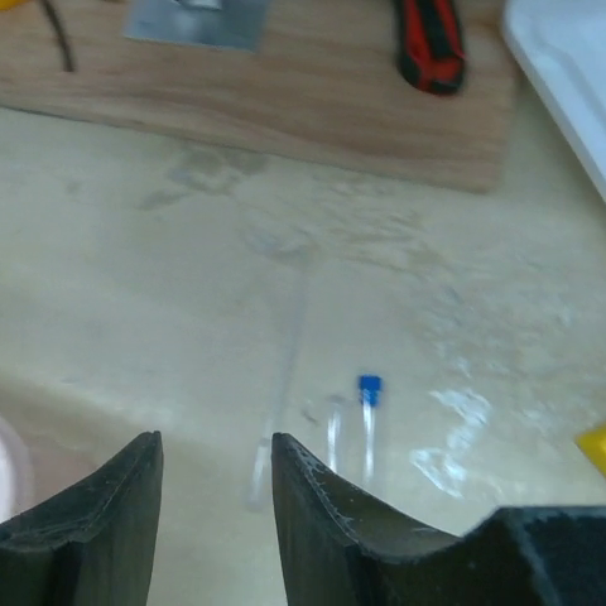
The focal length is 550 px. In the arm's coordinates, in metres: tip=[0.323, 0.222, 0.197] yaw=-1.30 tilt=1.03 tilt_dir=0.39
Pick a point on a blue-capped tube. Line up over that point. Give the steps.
Blue-capped tube: at (368, 423)
Spot straight below the gripper: (277, 458)
Gap right in the picture ≈ 0.053 m
Gap up in the picture ≈ 0.019 m
Picture right, in the arm's axes = (cos(yaw), sin(yaw)) = (cos(-1.30), sin(-1.30)) = (0.267, -0.964)
Picture up, in the arm's axes = (-sin(yaw), cos(yaw)) = (0.964, 0.267)
Move = gap right · picture right + gap up · picture up = 0.053 · (0.267, -0.964) + 0.019 · (0.964, 0.267) = (0.032, -0.046) m
Goal = tip + move = (0.323, 0.222) + (0.032, -0.046) = (0.355, 0.176) m
Distance to move = √(0.032² + (-0.046)²) = 0.056 m
Lined up to begin with (within 0.02 m)? 0.056 ≥ 0.02, so no
